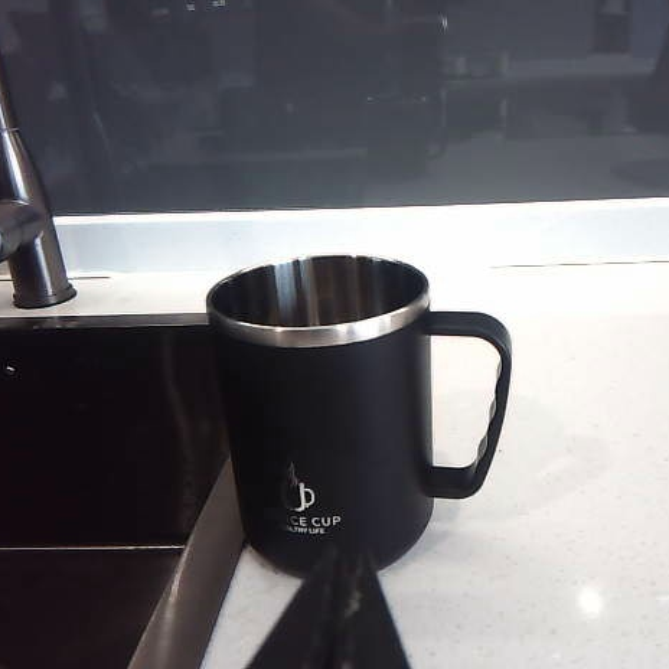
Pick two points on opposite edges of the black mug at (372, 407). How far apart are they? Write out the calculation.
True size: about 12.5 cm
Edges: (347, 255), (397, 559)
Apparent size = sqrt((397 - 347)^2 + (559 - 255)^2) = 308 px
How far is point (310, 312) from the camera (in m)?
0.285
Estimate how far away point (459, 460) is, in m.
0.331
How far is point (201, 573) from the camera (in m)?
0.259
